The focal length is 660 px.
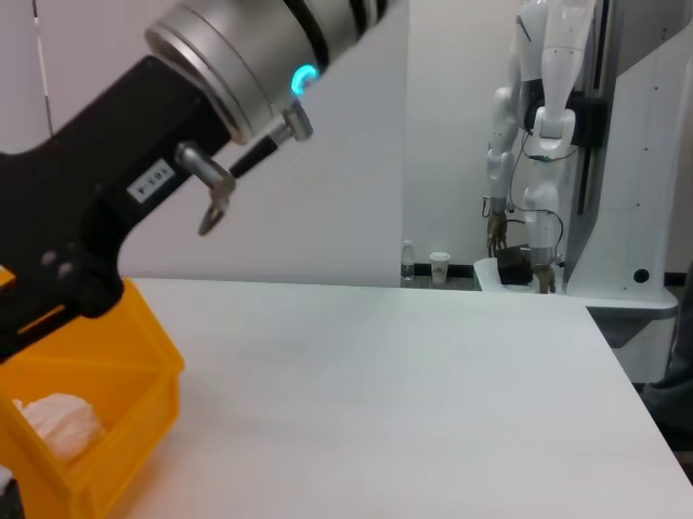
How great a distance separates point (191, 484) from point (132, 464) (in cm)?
5.1

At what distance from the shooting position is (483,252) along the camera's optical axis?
104.06 inches

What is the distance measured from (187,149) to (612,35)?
1.819 meters

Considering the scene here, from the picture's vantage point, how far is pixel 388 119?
709mm

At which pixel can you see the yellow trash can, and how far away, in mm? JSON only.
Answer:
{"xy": [120, 434], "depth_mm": 370}

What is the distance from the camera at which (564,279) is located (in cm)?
203.2

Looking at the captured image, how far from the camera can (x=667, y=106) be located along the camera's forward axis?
5.951 ft

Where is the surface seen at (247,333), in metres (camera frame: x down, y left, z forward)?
(0.069, 0.088, 0.635)

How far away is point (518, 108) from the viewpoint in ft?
7.015

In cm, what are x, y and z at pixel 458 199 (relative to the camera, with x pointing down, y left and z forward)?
(-24.6, -46.7, 258.1)

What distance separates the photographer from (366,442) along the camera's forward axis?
0.466 m

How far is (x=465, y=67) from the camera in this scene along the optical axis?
241.1cm

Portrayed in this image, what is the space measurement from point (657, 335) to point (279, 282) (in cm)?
156.4

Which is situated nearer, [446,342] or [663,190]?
[446,342]

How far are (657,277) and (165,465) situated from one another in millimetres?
1838

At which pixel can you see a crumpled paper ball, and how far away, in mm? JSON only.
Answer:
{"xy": [52, 423], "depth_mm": 402}

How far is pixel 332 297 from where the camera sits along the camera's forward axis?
0.719 metres

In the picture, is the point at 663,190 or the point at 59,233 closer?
the point at 59,233

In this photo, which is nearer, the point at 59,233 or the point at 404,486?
the point at 59,233
